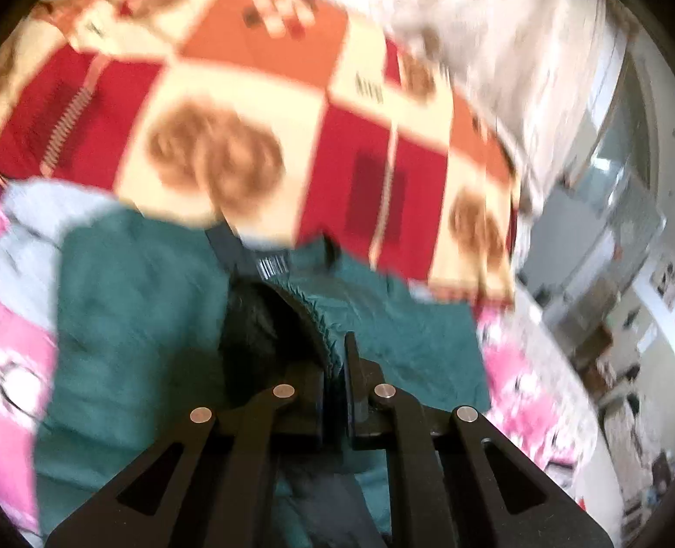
The distance from the camera to the surface at <406, 84> is 40 centimetres.
The distance from the camera to the surface at <264, 123> comes out to 32 centimetres.
The depth of the surface at <552, 215> is 94 centimetres.
Comparing the surface at <334, 265> and the surface at <507, 215>, the smaller distance from the camera belongs to the surface at <334, 265>.
